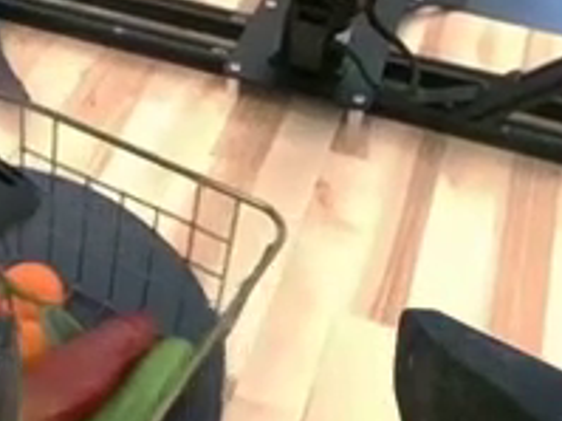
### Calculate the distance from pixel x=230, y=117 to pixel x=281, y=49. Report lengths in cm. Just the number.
7.1

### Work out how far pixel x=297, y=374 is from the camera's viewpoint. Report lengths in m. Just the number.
0.597

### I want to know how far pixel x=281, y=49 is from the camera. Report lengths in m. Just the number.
0.779

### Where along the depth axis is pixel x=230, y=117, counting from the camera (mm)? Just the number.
772

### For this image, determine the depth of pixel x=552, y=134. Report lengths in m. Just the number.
0.792

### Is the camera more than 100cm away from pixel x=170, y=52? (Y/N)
N

